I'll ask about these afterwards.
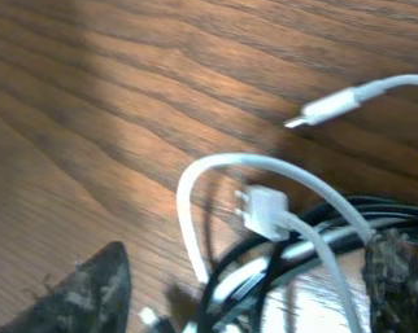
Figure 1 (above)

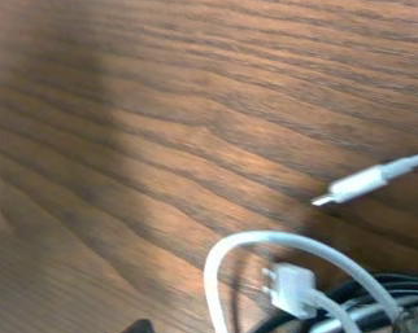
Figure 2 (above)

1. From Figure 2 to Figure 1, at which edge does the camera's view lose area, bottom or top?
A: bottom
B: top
B
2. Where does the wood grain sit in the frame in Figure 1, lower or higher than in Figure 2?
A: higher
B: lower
A
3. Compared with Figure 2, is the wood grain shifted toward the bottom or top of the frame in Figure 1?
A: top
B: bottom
A
